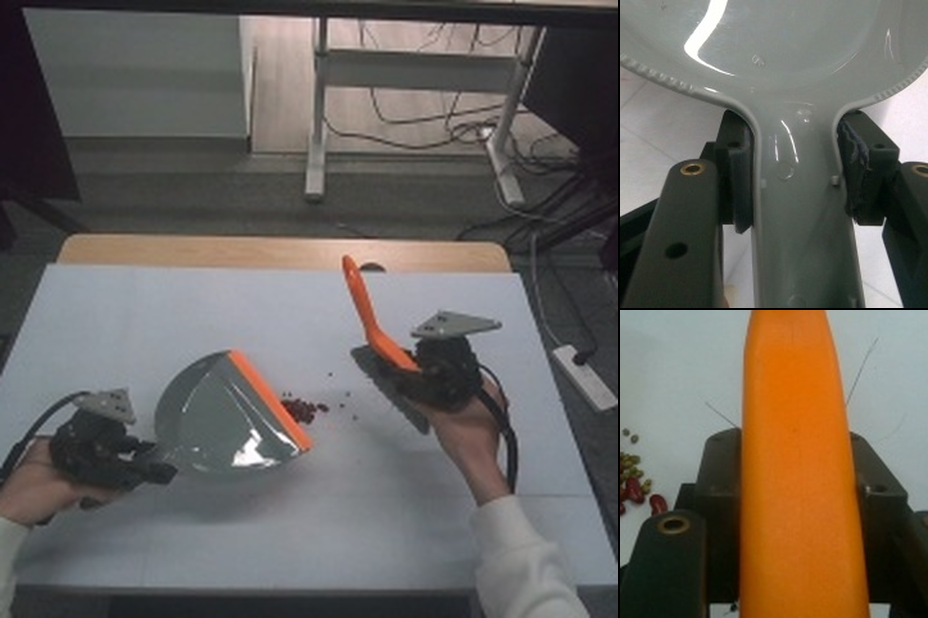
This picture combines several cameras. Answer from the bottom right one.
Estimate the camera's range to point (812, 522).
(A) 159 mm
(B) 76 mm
B
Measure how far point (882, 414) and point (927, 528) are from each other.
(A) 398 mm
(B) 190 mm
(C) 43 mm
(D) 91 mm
B
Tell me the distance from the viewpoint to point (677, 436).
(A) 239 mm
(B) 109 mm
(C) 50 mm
A
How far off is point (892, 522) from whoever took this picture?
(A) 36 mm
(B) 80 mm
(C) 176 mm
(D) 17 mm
B
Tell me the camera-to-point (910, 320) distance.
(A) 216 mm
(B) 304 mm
B
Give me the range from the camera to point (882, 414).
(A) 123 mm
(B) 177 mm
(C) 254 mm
C
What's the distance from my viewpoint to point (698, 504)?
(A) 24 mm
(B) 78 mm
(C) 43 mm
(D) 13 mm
B
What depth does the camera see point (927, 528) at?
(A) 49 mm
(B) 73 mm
B
